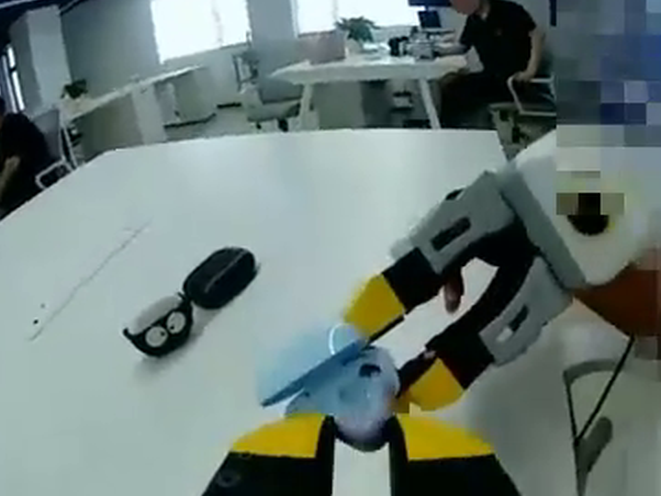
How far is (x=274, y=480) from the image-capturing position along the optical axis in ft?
0.248

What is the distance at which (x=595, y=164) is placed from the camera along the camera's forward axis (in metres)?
0.134

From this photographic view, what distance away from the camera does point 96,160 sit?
41.09 inches

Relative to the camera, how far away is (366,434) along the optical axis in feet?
0.417

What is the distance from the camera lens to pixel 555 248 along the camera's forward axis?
16.8 cm

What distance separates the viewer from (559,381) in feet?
0.848

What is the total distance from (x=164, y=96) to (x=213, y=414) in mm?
4956

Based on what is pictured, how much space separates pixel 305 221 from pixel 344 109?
8.486 ft

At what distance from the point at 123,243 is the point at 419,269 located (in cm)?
53.1

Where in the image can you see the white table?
[37, 410]

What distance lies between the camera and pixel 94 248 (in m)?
0.548

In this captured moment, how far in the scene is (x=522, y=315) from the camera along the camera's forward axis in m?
0.172

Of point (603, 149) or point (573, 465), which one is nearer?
point (603, 149)

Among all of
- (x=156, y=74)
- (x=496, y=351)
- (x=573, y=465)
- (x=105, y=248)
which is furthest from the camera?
(x=156, y=74)

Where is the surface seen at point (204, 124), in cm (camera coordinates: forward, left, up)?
(453.6, 160.8, 154.0)

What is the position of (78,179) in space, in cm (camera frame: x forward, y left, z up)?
(91.9, 72.2, 18.5)

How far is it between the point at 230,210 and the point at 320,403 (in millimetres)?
492

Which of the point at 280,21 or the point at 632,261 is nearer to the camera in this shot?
the point at 632,261
